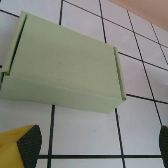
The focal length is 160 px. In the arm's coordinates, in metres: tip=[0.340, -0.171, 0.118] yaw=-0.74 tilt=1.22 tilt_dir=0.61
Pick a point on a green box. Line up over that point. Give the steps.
Green box: pixel (63, 74)
Spot straight below the gripper: (43, 165)
Offset right in the image ≈ -0.008 m (measured in the arm's xy plane; from this camera angle, the point appears right of the landing spot)
Offset up in the image ≈ 0.087 m
Image right, in the arm's axes = (cos(yaw), sin(yaw)) = (cos(-0.74), sin(-0.74)) = (0.738, -0.674)
Image up, in the arm's axes = (-sin(yaw), cos(yaw)) = (0.674, 0.738)
Move = offset right · image right + offset up · image up = -0.008 · (0.738, -0.674) + 0.087 · (0.674, 0.738) = (0.053, 0.070) m
Goal = tip + move = (0.340, -0.171) + (0.053, 0.070) = (0.393, -0.101) m
Distance to move = √(0.053² + 0.070²) = 0.088 m
Lined up already (within 0.02 m)? 0.088 ≥ 0.02, so no
